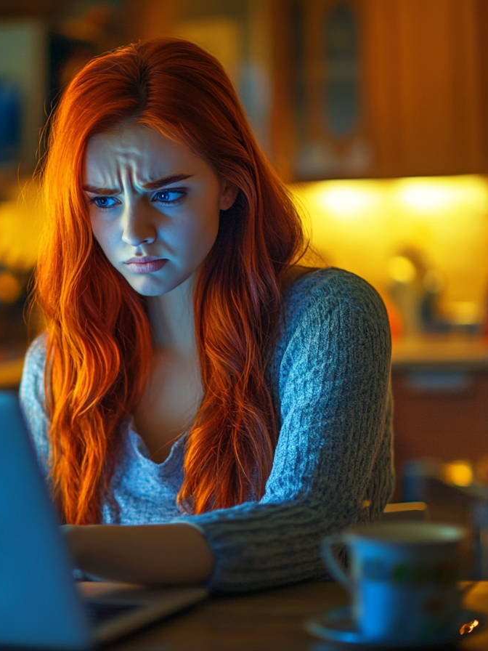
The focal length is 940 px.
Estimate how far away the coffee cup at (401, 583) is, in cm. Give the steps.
Edge pixels: (321, 552), (461, 552)
Actual span ≈ 9.8 cm
Span in the image = 461 - 321 = 140 px
Depth = focal length × actual span / span in the image = 940 × 9.8 / 140 = 65.8 cm
